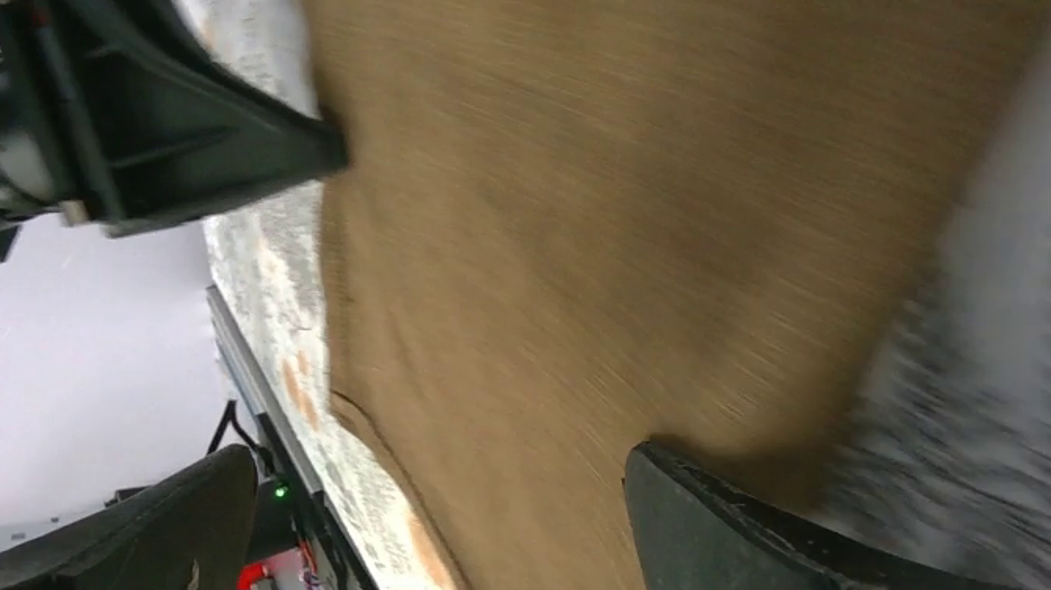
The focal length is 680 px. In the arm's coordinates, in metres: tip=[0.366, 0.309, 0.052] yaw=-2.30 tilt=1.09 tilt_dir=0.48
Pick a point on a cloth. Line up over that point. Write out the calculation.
Cloth: pixel (638, 205)
Where the gripper would land: (600, 396)
Error right in the picture ≈ 0.006 m
Error up in the picture ≈ 0.049 m
Picture right, in the arm's axes = (cos(yaw), sin(yaw)) = (cos(-2.30), sin(-2.30)) = (-0.666, -0.746)
Picture up, in the arm's axes = (-sin(yaw), cos(yaw)) = (0.746, -0.666)
Move = error right · picture right + error up · picture up = 0.006 · (-0.666, -0.746) + 0.049 · (0.746, -0.666) = (0.033, -0.037) m
Target = tip + move = (0.366, 0.309) + (0.033, -0.037) = (0.399, 0.272) m
Distance to move = √(0.033² + (-0.037)²) = 0.050 m
Already lined up (within 0.02 m)? 0.050 ≥ 0.02, so no
